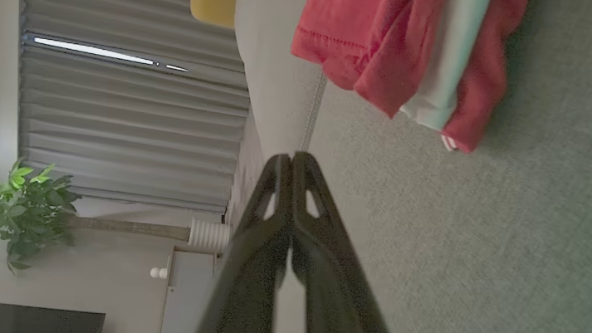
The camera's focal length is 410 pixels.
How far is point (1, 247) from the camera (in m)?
3.200
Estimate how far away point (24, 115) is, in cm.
369.1
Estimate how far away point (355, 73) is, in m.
0.172
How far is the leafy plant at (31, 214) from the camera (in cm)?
328.0
